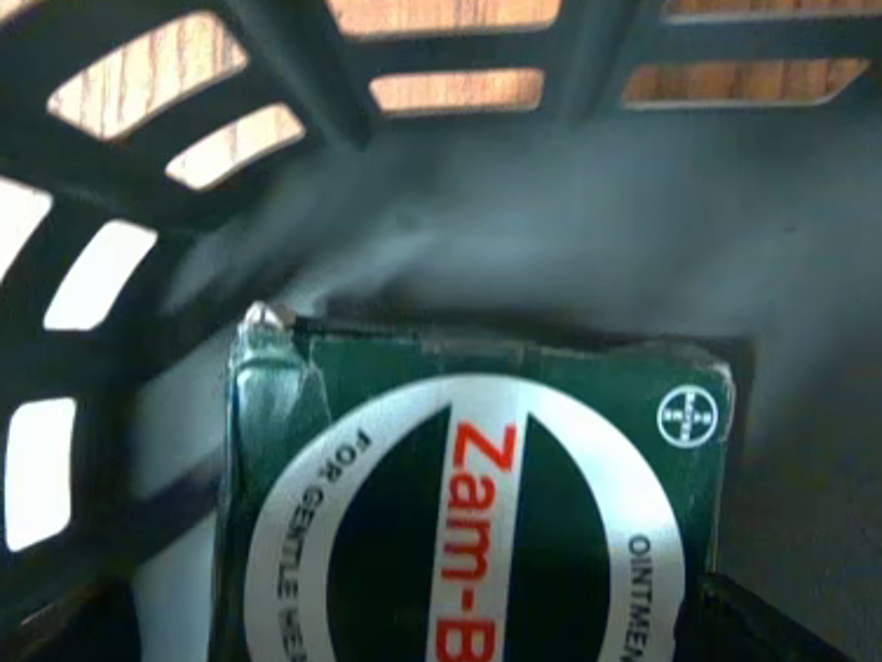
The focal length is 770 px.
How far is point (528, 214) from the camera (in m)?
0.115
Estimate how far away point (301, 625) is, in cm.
9.5
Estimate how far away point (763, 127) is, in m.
0.110
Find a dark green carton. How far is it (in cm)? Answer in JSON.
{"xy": [472, 501], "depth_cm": 9.3}
